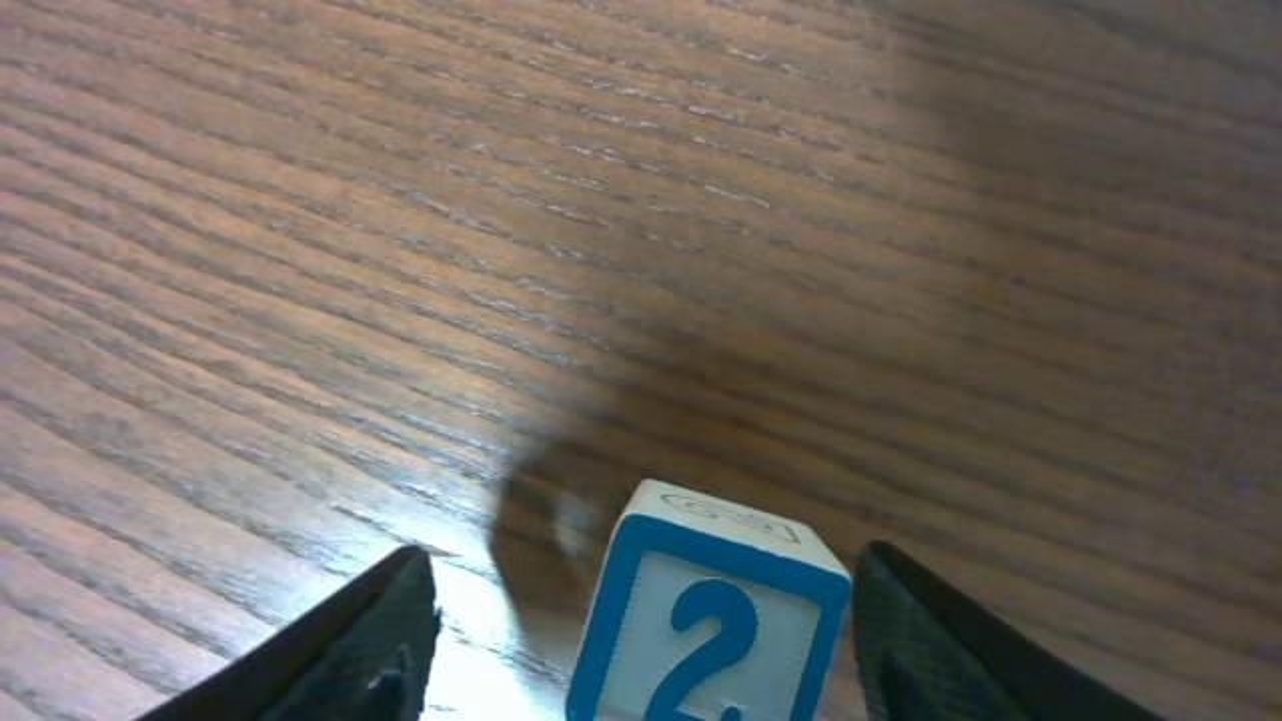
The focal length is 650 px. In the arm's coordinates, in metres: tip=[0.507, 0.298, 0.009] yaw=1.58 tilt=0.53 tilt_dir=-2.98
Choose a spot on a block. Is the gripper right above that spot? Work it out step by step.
Block: at (724, 583)
Spot straight below the gripper: (633, 596)
Gap right in the picture ≈ 0.013 m
Gap up in the picture ≈ 0.006 m
Picture right, in the arm's axes = (cos(yaw), sin(yaw)) = (cos(1.58), sin(1.58)) = (-0.009, 1.000)
Picture up, in the arm's axes = (-sin(yaw), cos(yaw)) = (-1.000, -0.009)
Move = gap right × picture right + gap up × picture up = 0.013 × (-0.009, 1.000) + 0.006 × (-1.000, -0.009) = (-0.006, 0.013) m
Target = tip + move = (0.507, 0.298) + (-0.006, 0.013) = (0.501, 0.311) m
Length of the move = √((-0.006)² + 0.013²) = 0.014 m
Lined up (within 0.02 m)? 0.014 < 0.02, so yes
